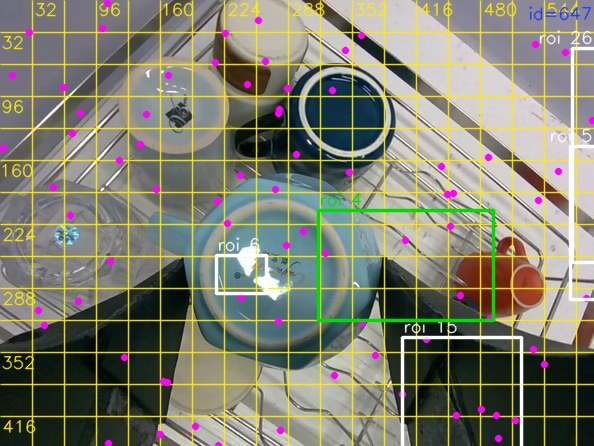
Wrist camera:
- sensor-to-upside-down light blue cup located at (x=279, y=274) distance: 11.8 cm
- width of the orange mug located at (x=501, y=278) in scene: 6.2 cm
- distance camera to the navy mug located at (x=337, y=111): 26.3 cm
